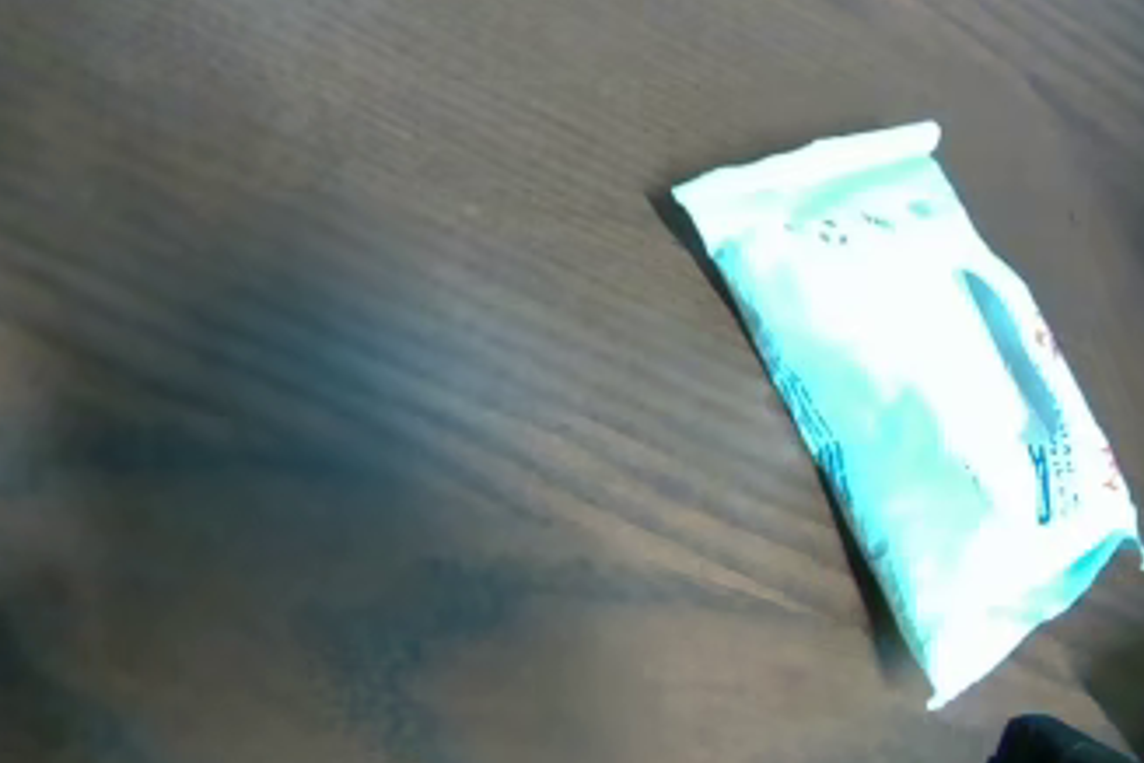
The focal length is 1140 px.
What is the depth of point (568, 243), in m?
0.252
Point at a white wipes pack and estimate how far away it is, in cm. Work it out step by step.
Pixel: (921, 376)
Endpoints: (804, 148), (1042, 620)
Span in pixels = √((1042 − 804)² + (620 − 148)²) = 529 px
Actual span ≈ 11.9 cm
Depth = focal length × actual span / span in pixels = 1140 × 11.9 / 529 = 25.6 cm
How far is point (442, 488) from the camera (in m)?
0.220
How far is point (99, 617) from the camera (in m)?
0.187
